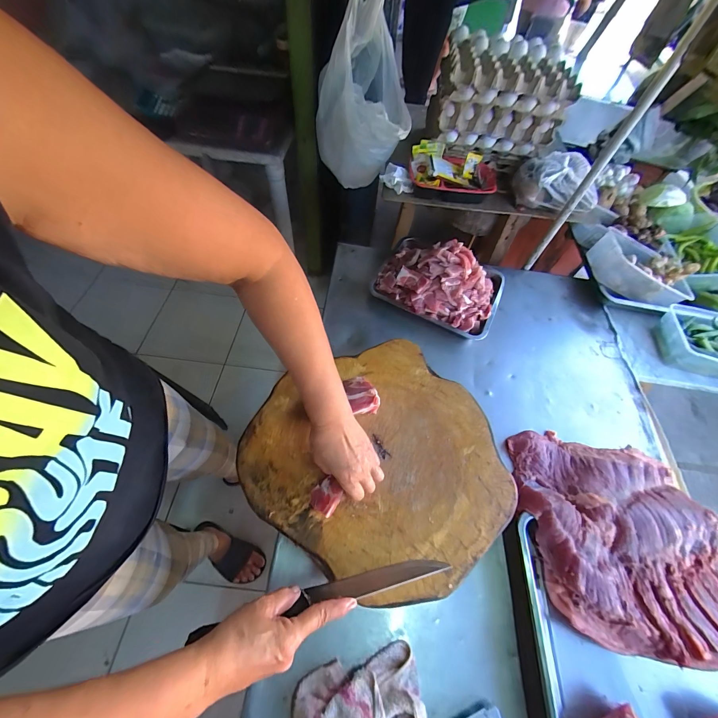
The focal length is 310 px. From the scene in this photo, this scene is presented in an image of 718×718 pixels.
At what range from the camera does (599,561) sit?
502mm

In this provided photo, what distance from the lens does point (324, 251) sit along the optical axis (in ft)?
4.696

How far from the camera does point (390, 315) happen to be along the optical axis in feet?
2.634

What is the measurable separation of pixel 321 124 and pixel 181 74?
81.0cm

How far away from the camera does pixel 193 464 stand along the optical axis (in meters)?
0.644

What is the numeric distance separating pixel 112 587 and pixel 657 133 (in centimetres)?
176.7

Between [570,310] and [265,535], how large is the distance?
1.183 metres

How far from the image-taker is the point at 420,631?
0.481 meters

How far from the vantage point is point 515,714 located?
442mm

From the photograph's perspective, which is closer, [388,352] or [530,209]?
[388,352]

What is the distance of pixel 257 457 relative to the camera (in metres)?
0.495

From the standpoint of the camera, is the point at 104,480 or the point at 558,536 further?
the point at 558,536

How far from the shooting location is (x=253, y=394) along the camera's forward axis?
1423mm

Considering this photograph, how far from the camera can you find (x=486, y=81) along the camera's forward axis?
2.309 ft

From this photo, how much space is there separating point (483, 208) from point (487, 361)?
39.8 centimetres

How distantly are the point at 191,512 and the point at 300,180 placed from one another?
1312mm

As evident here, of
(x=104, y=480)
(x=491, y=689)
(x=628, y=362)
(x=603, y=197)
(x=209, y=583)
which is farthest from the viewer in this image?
(x=209, y=583)

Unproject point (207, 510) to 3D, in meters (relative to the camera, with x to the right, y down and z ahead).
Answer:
(-0.533, 0.533, 1.109)

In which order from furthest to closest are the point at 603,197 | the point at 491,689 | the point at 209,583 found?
1. the point at 209,583
2. the point at 603,197
3. the point at 491,689

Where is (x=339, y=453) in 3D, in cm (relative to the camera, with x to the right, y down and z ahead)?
(-2.6, 12.7, 42.2)

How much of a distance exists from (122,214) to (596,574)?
0.736m

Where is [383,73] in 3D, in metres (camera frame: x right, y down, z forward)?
(0.062, -0.716, 0.788)

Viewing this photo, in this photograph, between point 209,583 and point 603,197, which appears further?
point 209,583
